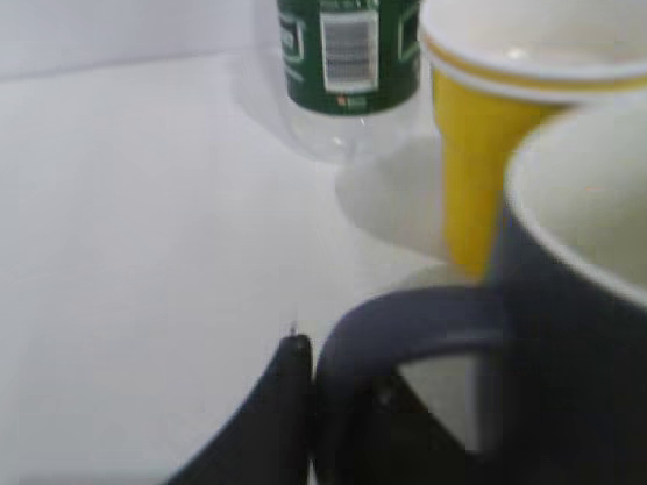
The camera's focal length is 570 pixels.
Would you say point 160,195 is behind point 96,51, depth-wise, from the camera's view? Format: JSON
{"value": false}
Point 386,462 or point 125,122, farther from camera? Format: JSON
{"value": "point 125,122"}
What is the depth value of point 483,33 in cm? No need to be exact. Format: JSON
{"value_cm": 18}
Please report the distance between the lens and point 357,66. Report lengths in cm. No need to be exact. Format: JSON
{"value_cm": 22}
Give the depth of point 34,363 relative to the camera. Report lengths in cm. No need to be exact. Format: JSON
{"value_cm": 18}
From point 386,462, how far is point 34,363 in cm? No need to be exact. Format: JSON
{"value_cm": 14}
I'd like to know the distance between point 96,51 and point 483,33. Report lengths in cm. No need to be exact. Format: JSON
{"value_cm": 24}
